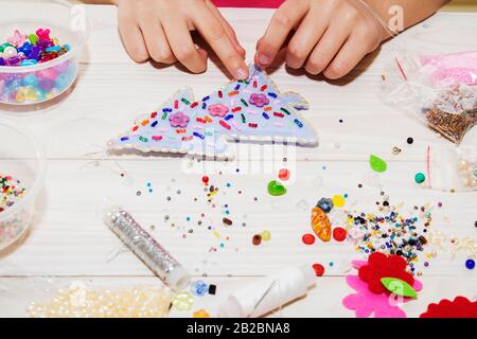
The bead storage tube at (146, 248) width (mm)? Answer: about 14mm
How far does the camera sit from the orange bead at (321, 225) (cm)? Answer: about 56.3cm
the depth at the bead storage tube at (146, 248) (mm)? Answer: about 542mm
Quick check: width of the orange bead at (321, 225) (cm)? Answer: about 1.1cm
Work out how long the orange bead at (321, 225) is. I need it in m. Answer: about 0.022m
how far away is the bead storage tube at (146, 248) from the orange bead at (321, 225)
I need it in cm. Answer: about 11.0cm
